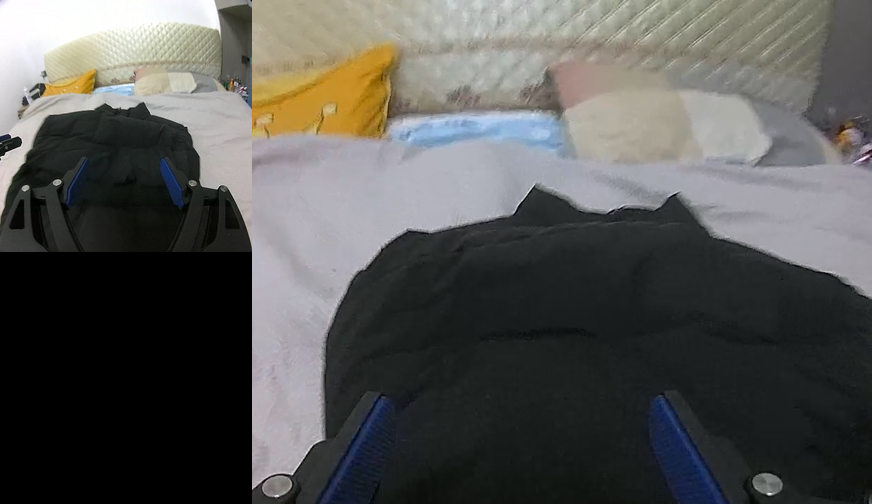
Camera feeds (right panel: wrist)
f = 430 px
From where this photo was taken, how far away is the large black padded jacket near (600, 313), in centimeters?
Looks like 29.0cm.
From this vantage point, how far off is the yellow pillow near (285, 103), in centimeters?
It's 72.6cm away.
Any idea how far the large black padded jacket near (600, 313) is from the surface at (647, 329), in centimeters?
I'd say 3.6cm.
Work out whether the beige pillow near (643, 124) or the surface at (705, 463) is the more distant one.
the beige pillow near (643, 124)
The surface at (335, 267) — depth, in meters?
Approximately 0.440m.
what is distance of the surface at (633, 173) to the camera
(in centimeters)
The surface at (633, 173) sits about 65.4cm away.
